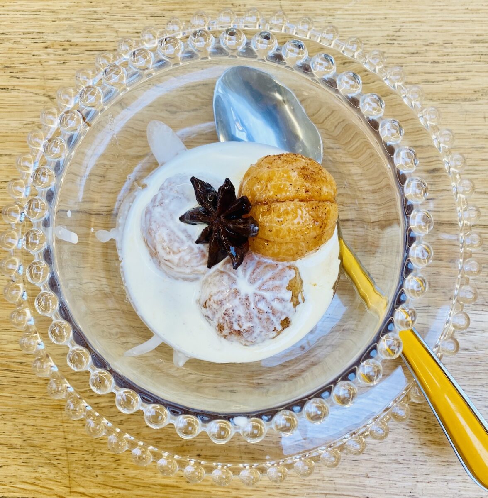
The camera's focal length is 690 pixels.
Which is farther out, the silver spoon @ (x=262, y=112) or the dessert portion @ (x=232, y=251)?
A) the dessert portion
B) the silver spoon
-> B
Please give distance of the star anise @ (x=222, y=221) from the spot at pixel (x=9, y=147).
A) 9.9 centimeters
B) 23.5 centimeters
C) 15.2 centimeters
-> A
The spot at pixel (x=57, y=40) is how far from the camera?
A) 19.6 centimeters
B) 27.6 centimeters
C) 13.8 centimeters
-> B
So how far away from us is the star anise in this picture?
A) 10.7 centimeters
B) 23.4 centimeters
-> B
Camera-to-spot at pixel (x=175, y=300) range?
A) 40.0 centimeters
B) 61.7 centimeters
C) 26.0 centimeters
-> C
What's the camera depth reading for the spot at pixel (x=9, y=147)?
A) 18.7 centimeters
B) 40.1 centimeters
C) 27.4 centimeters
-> C
